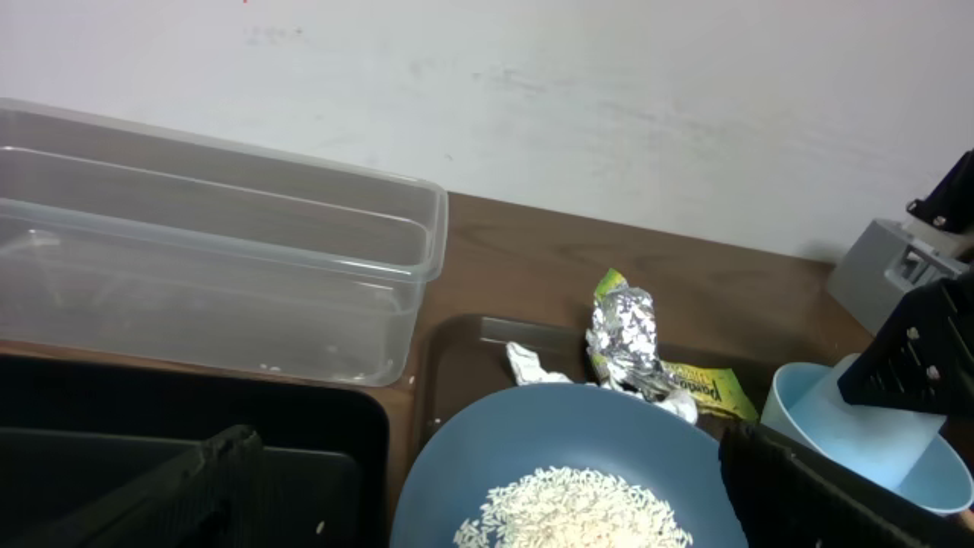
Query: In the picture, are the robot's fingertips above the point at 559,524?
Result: Yes.
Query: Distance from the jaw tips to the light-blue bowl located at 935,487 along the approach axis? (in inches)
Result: About 5.7 inches along the axis.
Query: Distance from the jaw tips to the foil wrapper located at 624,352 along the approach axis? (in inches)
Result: About 9.0 inches along the axis.
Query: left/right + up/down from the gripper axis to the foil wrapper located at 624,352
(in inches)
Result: Aligning the claw with the foil wrapper located at 624,352 in the end effector's frame takes 3.8 inches right and 5.4 inches down.
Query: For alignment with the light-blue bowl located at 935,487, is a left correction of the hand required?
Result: no
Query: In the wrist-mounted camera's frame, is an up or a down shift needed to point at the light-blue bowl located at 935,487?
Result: It has to go down to point at the light-blue bowl located at 935,487.
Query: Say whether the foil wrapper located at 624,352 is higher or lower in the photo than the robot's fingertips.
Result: In the photo, the foil wrapper located at 624,352 appears higher than the robot's fingertips.
